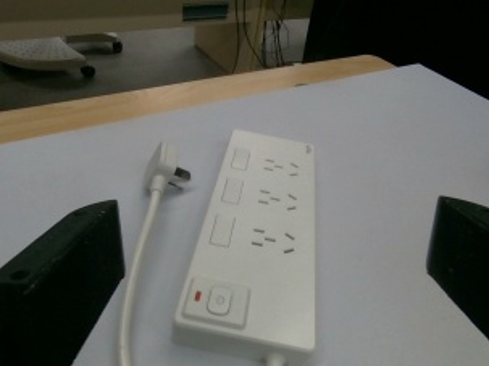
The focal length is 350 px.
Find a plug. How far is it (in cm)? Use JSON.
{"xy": [163, 171], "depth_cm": 29.1}
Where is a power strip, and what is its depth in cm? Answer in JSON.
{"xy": [244, 315], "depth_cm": 21.1}
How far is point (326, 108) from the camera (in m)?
0.47
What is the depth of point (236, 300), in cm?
21.7
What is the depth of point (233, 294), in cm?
22.0
